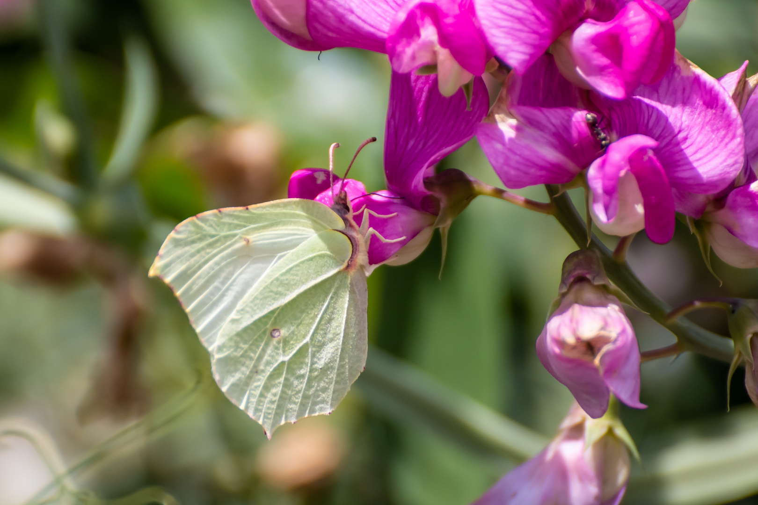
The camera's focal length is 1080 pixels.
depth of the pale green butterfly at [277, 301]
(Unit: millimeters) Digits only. 154
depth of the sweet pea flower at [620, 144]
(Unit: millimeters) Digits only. 126
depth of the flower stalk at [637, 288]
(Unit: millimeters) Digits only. 138
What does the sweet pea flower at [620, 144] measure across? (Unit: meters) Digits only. 0.032
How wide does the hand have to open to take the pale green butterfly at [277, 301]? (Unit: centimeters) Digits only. 3.1
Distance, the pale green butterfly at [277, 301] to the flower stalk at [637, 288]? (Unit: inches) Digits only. 2.0
